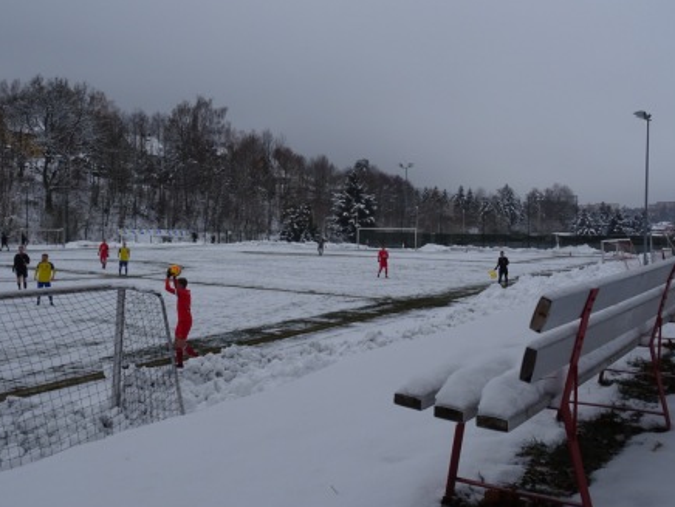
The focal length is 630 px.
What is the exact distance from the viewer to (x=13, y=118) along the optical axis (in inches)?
2807

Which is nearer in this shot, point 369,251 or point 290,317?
point 290,317

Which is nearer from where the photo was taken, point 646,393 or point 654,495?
point 654,495

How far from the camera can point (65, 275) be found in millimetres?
27583

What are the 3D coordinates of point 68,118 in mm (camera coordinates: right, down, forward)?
(-30647, -15359, 71194)

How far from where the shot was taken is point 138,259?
40.9m

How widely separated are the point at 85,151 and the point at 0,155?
32.7 feet

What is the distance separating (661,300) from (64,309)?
1499cm

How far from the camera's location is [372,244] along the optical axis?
73987 millimetres

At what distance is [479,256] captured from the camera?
52354 mm

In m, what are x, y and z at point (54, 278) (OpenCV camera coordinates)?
(-11.33, 0.99, 25.15)

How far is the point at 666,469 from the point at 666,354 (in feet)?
10.2

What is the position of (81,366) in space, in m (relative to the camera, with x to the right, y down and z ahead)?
(-3.87, 1.71, 9.50)

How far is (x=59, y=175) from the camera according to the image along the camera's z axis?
72682 mm

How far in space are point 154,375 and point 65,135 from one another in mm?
70919

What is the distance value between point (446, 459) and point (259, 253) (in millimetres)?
49544

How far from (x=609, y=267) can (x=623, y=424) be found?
83.2 feet

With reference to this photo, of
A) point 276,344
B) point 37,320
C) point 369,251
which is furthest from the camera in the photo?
point 369,251

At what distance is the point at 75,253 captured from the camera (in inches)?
1977

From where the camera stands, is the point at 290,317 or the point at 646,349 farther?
the point at 290,317

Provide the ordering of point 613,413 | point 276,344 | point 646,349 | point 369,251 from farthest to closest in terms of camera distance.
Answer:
1. point 369,251
2. point 276,344
3. point 646,349
4. point 613,413

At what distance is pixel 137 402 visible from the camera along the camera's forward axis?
7.18 m

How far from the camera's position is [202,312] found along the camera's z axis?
50.9 ft
